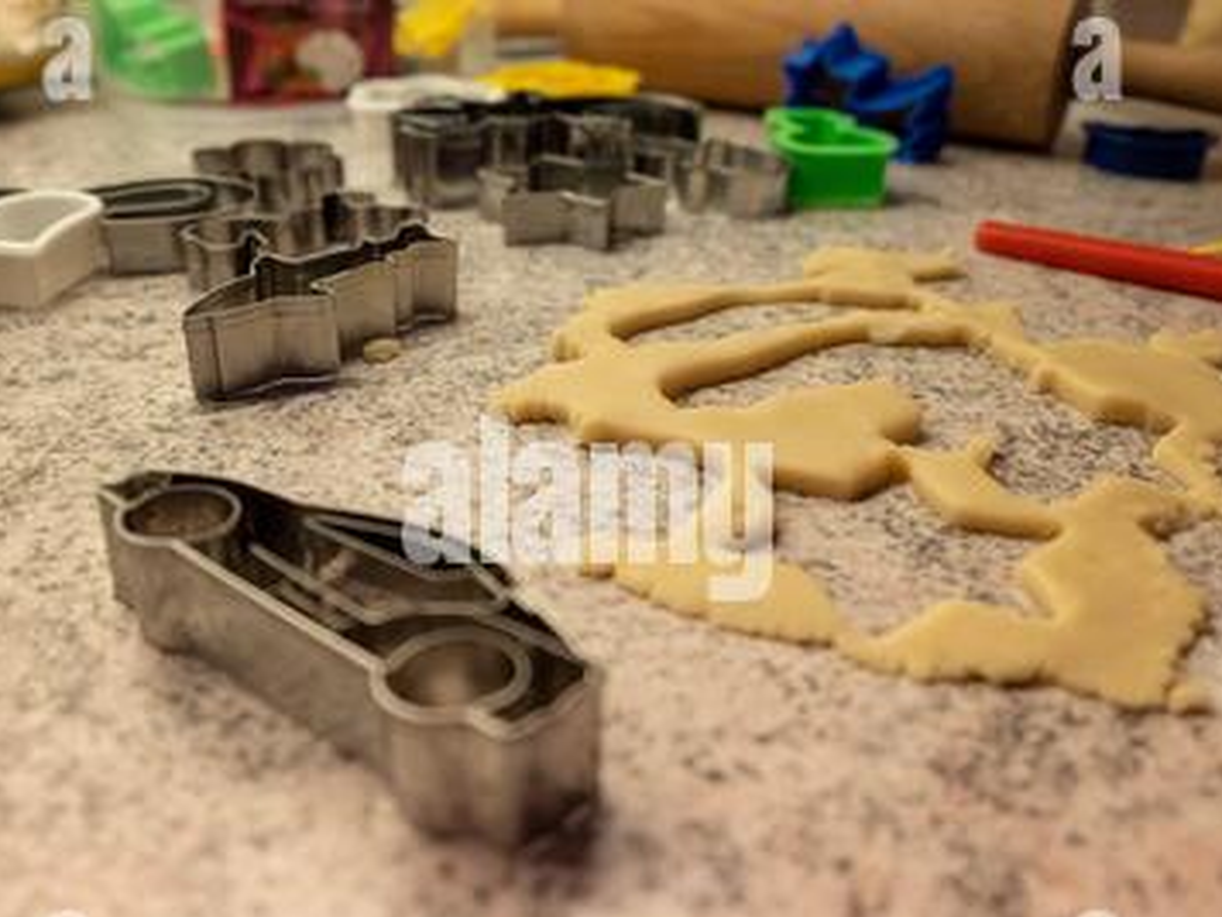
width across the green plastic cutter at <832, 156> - 45 mm.
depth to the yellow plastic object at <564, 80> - 687 mm.
